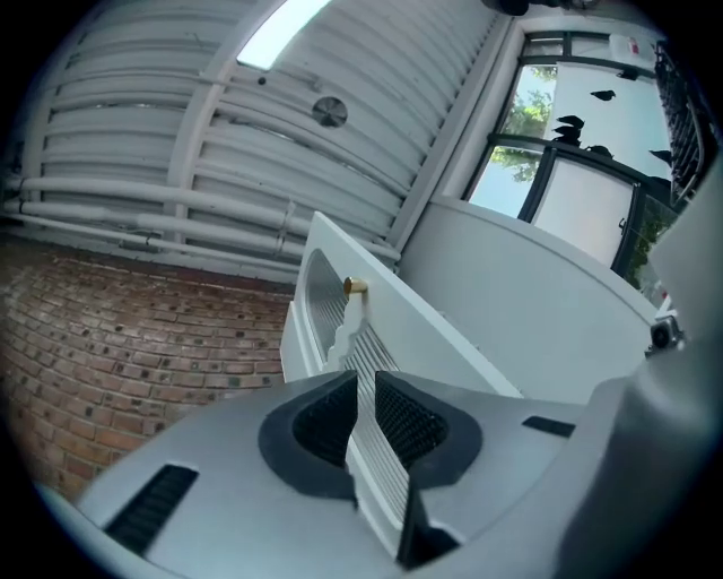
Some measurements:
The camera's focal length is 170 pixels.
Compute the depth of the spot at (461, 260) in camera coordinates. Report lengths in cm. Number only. 120.9
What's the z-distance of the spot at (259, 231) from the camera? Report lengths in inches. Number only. 38.4
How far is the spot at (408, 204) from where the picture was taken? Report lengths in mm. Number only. 1590
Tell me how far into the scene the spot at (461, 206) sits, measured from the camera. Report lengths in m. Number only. 1.249
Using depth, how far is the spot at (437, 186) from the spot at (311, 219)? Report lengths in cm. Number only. 123.7
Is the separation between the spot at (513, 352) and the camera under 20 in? no
